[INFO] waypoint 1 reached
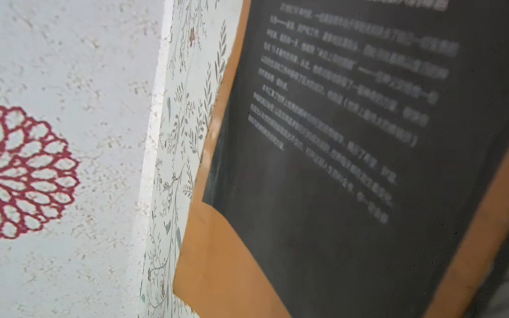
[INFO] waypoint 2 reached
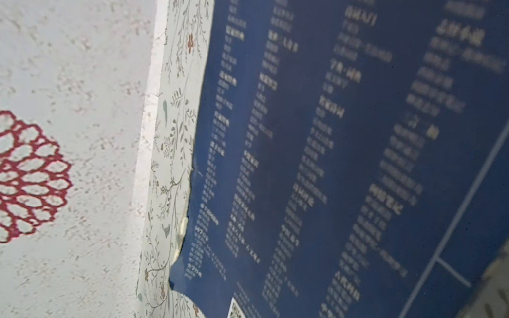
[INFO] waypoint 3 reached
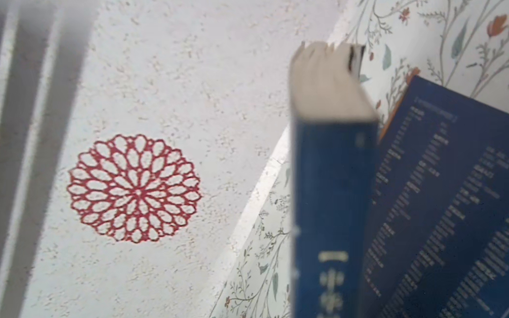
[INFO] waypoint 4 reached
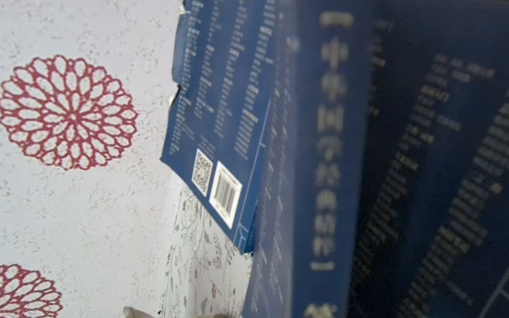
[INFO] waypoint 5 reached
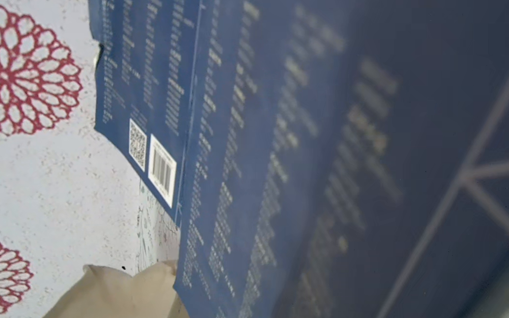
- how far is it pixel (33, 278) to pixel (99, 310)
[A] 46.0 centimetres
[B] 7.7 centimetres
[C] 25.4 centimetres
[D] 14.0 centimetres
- [A]
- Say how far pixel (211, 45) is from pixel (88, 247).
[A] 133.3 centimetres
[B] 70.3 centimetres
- [B]
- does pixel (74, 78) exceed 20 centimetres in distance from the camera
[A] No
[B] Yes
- [B]
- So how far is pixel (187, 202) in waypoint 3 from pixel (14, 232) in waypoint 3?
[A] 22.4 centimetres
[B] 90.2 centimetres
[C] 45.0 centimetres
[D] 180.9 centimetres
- [A]
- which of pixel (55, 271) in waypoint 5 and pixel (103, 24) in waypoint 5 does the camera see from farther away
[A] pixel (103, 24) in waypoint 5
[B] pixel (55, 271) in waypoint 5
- [B]
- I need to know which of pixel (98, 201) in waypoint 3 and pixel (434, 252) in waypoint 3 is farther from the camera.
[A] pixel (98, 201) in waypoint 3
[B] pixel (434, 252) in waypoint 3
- [A]
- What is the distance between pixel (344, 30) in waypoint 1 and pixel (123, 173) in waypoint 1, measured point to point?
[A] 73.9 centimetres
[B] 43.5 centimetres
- [B]
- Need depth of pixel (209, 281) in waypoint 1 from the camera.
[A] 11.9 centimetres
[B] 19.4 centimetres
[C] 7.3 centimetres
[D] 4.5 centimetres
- [B]
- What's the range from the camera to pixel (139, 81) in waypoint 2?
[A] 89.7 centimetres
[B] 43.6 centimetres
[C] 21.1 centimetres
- [B]
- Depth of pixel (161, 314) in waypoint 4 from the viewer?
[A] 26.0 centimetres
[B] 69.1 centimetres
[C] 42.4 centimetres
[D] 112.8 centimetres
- [B]
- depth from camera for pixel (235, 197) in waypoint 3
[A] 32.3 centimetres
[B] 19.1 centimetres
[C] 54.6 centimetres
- [C]
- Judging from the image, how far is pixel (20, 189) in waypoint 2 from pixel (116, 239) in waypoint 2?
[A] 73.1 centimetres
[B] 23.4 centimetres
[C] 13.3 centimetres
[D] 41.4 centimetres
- [C]
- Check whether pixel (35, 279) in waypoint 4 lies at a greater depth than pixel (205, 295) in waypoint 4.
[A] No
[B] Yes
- [B]
